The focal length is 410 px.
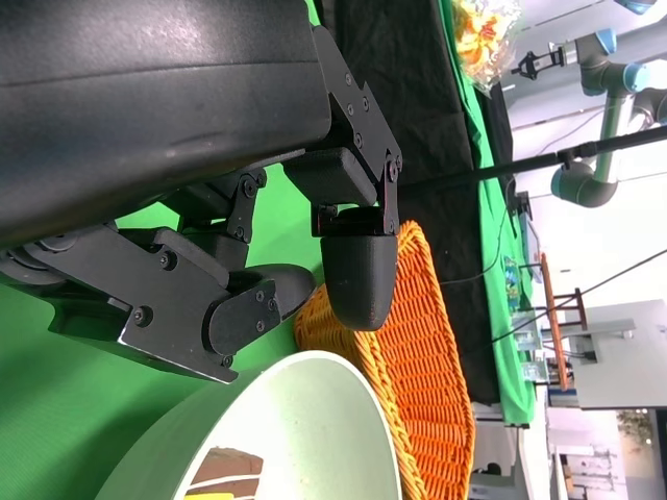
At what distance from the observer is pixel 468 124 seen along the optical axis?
839 mm

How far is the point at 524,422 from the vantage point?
1.017 meters

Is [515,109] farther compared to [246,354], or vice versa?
[515,109]

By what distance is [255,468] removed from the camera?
10.29 inches

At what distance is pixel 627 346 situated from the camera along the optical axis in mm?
1340

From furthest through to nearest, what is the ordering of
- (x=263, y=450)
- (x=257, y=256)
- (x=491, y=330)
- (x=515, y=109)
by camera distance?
(x=515, y=109) → (x=491, y=330) → (x=257, y=256) → (x=263, y=450)

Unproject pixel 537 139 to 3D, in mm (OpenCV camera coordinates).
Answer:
(832, -474, 1730)

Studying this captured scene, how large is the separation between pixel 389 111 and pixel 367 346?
2.163ft

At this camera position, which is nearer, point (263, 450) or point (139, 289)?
point (139, 289)

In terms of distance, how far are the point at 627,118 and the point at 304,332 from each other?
4.290 ft

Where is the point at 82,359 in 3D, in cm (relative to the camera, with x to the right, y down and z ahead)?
(-12.5, 5.3, 19.6)

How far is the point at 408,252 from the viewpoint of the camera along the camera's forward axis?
1.417 ft

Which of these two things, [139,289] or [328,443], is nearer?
[139,289]

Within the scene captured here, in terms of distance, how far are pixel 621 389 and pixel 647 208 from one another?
3.000 ft

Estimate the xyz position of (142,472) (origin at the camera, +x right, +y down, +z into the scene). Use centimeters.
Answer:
(-7.4, 8.3, 15.1)

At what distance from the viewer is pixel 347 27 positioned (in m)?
0.802

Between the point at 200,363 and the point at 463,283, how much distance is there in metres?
0.913

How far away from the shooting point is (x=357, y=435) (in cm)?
28.1

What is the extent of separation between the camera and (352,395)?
26.5 cm

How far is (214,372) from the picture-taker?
0.094m

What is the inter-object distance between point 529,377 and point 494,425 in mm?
160

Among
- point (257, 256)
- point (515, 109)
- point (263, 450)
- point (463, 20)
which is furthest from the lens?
point (515, 109)

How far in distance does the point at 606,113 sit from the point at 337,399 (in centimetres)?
133.4
